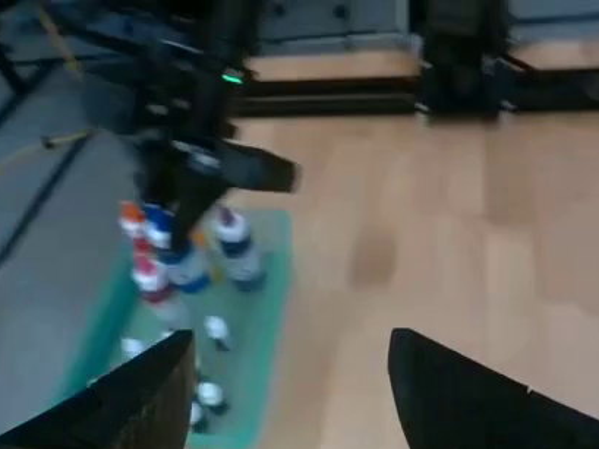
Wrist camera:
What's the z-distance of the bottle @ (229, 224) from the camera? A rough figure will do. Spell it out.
Forty-seven centimetres.
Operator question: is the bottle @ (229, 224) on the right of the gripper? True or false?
False.
